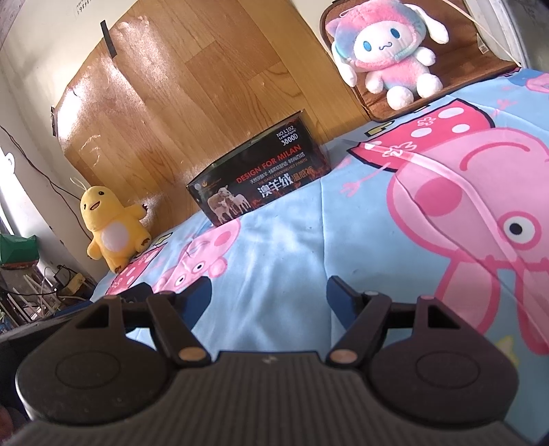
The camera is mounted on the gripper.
Prompt: I need to know which is nearer the camera, pixel (x=369, y=203) or pixel (x=428, y=234). Use a full sentence.
Response: Between pixel (x=369, y=203) and pixel (x=428, y=234), the one closer to the camera is pixel (x=428, y=234).

Prompt: distance camera pixel (x=256, y=247)
Roughly is fine. Tell me briefly.
Response: From the lens, pixel (x=256, y=247) is about 0.28 m away.

Prompt: Is pixel (x=288, y=277) farther from the camera than pixel (x=78, y=88)? Return a boolean.
Response: false

Prompt: What's the depth to pixel (x=185, y=198)? Roughly is fine. Use a full sentence.
Response: The distance between the camera and pixel (x=185, y=198) comes out to 0.63 m.

